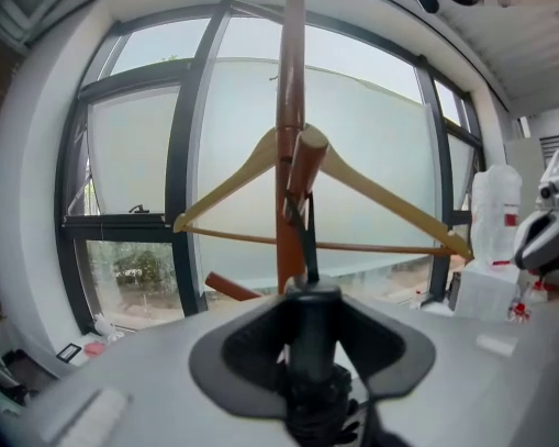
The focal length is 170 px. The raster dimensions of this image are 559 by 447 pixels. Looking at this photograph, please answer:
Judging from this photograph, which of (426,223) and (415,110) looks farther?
(415,110)

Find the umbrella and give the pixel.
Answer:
(312, 356)

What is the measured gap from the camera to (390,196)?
0.154 m

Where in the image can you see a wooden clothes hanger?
(391, 202)

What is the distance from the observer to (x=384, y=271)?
1.029m

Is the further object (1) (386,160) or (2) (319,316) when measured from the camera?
(1) (386,160)

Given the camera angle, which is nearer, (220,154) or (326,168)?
(326,168)

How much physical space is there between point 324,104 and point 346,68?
42.2 centimetres

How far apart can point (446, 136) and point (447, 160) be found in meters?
0.217

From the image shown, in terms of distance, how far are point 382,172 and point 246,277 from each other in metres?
1.016

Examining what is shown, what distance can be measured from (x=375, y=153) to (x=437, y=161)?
2.137 feet

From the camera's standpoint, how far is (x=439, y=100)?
0.790 m

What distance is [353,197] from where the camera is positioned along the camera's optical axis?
2.879ft

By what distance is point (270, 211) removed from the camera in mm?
847

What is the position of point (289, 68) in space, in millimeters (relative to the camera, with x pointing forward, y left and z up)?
(147, -5, 178)

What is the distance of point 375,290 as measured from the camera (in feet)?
3.397

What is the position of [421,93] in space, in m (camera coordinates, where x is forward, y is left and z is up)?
(0.889, -1.206, 1.148)

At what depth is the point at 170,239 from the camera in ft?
2.298

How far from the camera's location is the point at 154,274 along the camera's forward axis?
89.1 cm

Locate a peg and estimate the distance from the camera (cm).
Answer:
[308, 166], 10.4 cm
